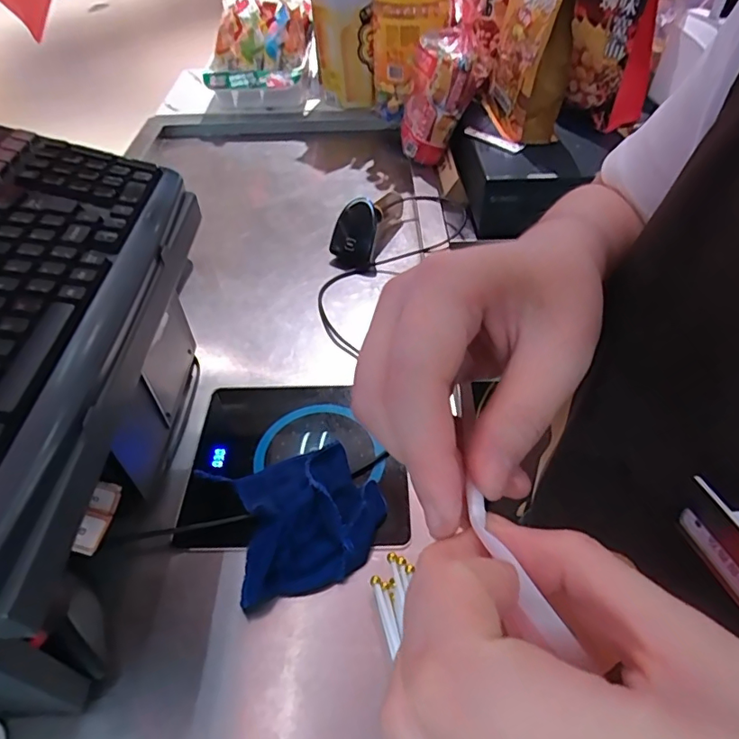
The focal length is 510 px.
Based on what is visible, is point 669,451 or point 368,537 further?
point 368,537

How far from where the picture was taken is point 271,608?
0.452 m

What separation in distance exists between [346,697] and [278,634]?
0.245 ft

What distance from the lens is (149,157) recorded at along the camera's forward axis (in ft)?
3.365

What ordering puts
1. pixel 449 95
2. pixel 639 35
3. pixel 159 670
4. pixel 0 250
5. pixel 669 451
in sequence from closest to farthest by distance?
1. pixel 669 451
2. pixel 0 250
3. pixel 159 670
4. pixel 639 35
5. pixel 449 95

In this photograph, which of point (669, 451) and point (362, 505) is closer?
point (669, 451)

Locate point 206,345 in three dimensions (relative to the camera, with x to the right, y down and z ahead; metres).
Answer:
(-0.209, -0.031, 0.658)

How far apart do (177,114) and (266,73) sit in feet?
0.724

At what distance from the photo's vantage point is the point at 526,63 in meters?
0.749

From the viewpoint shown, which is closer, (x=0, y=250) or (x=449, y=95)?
(x=0, y=250)

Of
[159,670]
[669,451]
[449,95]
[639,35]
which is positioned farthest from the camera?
[449,95]

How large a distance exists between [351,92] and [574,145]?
1.731 ft

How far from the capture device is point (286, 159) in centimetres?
103.8

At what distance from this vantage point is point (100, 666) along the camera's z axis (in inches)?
15.77

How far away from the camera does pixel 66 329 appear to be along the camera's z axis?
0.322m

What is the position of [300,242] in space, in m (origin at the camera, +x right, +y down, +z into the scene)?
(-0.112, -0.206, 0.833)

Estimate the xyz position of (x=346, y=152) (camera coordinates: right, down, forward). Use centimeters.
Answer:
(-4.8, -45.6, 107.4)

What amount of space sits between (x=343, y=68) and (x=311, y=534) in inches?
38.28

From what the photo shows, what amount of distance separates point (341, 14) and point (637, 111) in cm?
57.5

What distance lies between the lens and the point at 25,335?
12.06 inches

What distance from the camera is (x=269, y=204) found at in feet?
2.979

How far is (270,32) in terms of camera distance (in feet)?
3.429

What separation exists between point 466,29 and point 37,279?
80.0 cm
